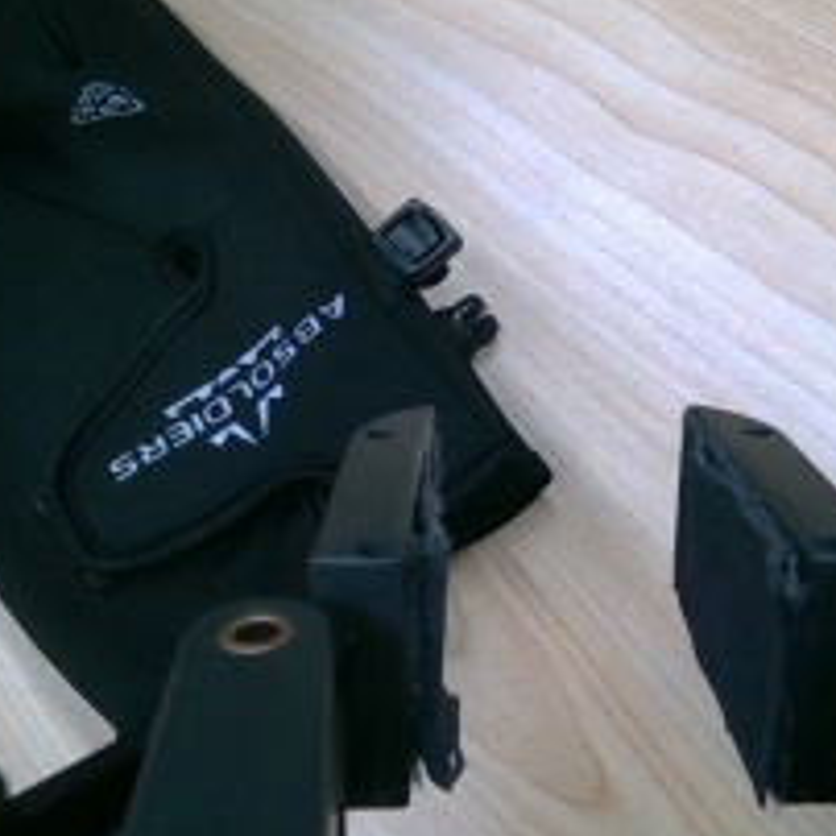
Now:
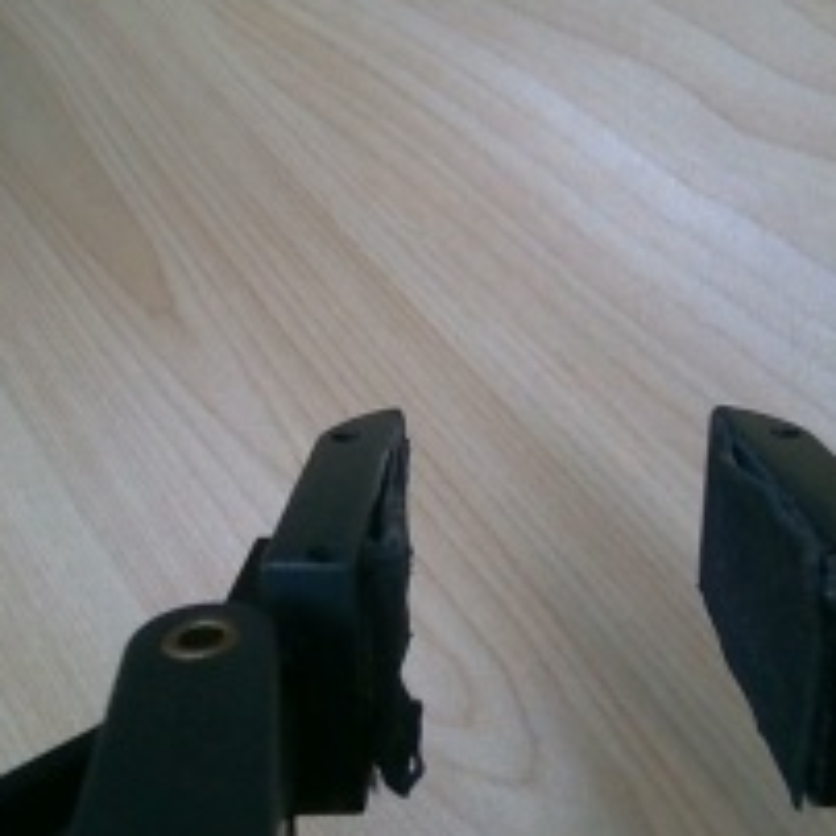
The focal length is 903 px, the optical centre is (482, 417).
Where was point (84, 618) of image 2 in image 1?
hidden
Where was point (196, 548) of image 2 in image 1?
hidden
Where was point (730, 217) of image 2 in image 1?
[624, 199]
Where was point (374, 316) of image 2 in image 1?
hidden
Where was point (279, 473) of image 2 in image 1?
hidden
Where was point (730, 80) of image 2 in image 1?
[624, 89]
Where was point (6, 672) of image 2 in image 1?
out of view
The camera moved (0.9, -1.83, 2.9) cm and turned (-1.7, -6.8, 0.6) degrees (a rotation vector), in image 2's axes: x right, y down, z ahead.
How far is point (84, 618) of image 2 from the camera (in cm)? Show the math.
In image 1: hidden, so can't triangulate
Estimated depth ≈ 17.1 cm
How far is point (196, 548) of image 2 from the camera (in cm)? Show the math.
In image 1: hidden, so can't triangulate
Estimated depth ≈ 17.0 cm
